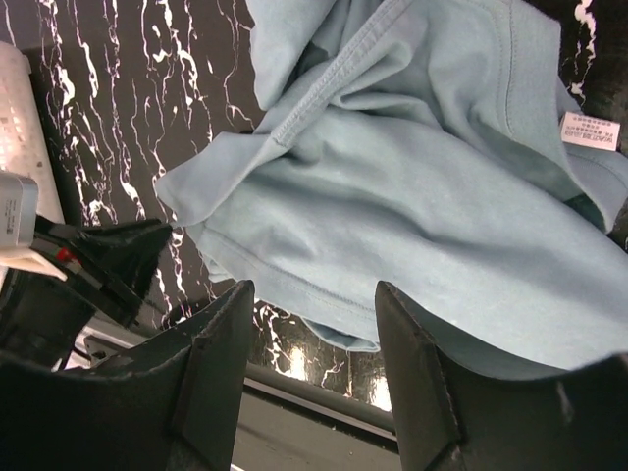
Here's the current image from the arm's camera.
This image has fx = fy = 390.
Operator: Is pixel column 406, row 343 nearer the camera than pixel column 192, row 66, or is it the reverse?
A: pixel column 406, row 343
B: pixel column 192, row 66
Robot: A: pixel column 406, row 343
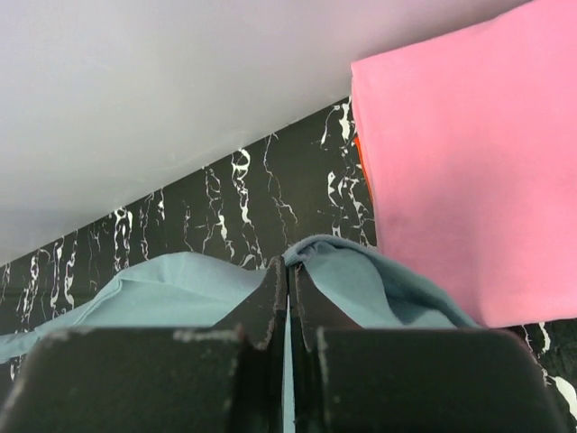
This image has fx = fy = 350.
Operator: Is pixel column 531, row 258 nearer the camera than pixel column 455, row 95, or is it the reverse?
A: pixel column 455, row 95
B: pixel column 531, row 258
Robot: B: pixel column 531, row 258
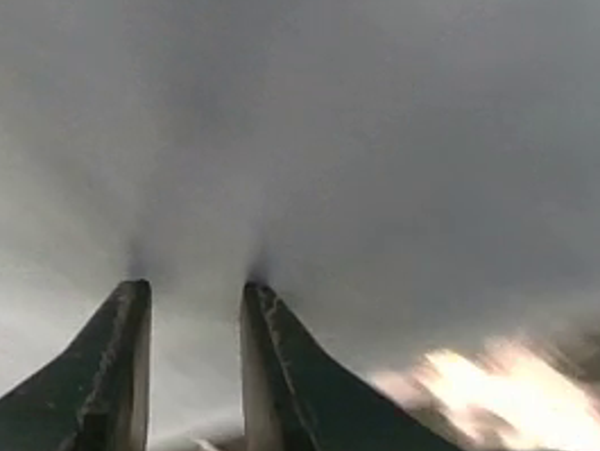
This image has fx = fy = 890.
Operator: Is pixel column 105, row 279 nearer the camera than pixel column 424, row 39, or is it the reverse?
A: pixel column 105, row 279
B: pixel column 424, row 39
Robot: B: pixel column 424, row 39
